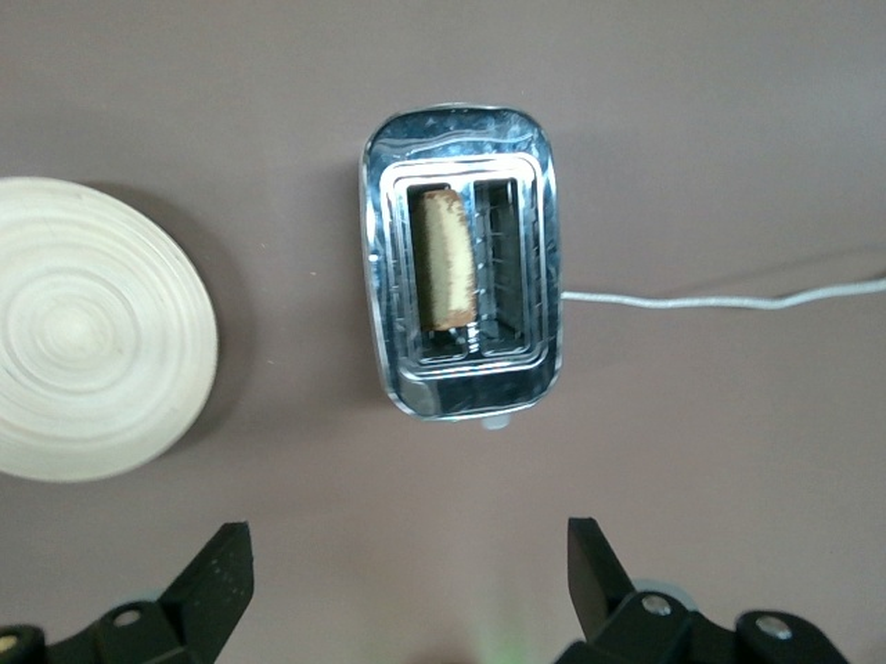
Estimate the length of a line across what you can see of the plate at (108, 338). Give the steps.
Physical span ≈ 29.0 cm
Edge pixels: (108, 197), (108, 475)
Span in pixels = 475 - 197 = 278 px
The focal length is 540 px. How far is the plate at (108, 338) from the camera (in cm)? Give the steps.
Depth = focal length * physical span / span in pixels = 540 * 29.0 / 278 = 56.3 cm
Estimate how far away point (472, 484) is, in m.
0.65
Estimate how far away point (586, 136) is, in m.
0.59
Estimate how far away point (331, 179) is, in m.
0.57
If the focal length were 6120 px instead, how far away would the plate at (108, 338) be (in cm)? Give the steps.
Depth = focal length * physical span / span in pixels = 6120 * 29.0 / 278 = 638.4 cm
